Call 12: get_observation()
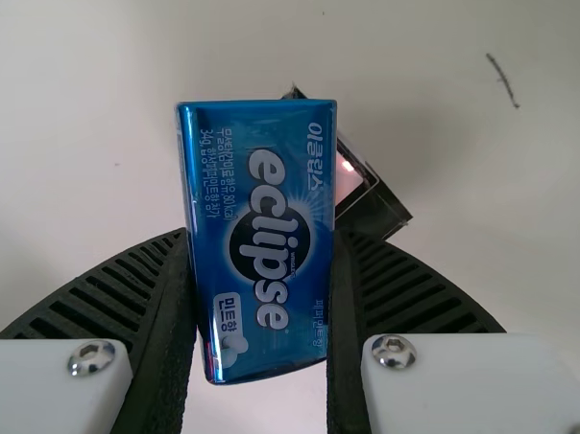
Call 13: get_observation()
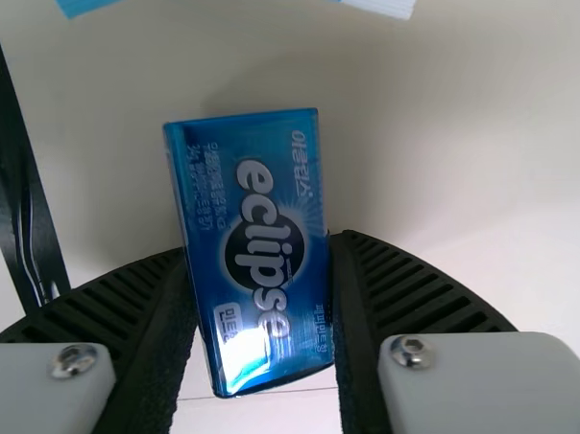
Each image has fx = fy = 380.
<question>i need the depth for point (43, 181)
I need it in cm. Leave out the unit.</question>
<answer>11.4</answer>
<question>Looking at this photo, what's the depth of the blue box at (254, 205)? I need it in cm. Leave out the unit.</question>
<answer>9.2</answer>
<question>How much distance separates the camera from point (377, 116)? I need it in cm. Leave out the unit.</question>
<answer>11.7</answer>
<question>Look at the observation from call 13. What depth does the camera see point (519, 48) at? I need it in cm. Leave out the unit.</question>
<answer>11.3</answer>
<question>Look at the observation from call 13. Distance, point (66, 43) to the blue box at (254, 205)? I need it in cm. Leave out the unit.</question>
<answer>6.8</answer>
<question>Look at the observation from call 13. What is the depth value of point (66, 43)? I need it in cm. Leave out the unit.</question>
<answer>10.0</answer>
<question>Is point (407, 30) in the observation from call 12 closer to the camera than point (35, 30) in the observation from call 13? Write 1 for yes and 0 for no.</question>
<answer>0</answer>
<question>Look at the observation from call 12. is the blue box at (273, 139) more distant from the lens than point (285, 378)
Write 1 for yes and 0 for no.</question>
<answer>0</answer>
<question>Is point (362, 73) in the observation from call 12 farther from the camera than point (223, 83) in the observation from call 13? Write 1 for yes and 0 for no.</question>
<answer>1</answer>
